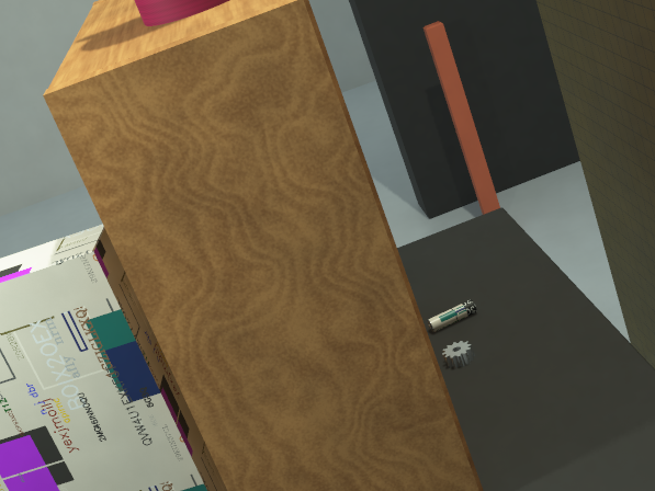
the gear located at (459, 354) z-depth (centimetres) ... 105.6
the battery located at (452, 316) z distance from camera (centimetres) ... 113.4
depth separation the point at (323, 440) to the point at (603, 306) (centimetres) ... 153.8
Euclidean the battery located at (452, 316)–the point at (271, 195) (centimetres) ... 42.9
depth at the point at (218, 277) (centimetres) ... 77.0
